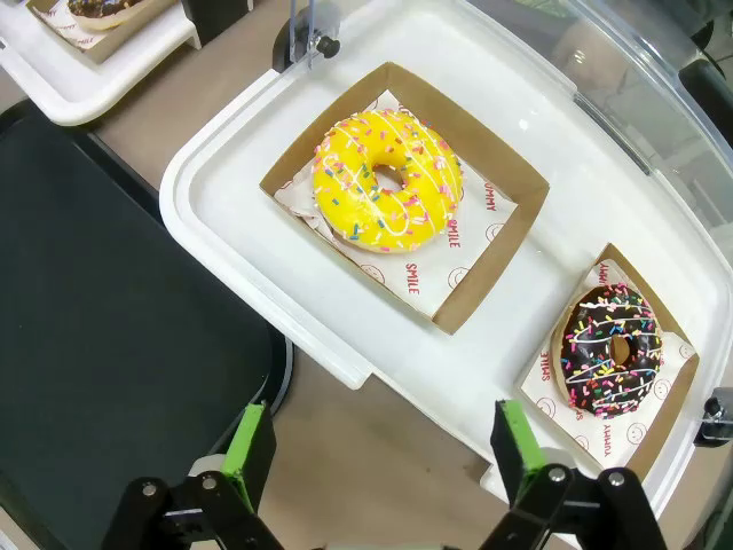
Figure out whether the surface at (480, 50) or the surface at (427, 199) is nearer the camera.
The surface at (427, 199) is the nearer one.
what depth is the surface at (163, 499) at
81 millimetres from the camera.
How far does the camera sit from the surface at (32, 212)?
Approximately 235 millimetres.
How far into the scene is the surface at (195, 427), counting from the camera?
Its depth is about 230 millimetres.
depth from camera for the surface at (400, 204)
Estimated at 231 millimetres.
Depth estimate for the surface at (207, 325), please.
The depth is 241 millimetres.
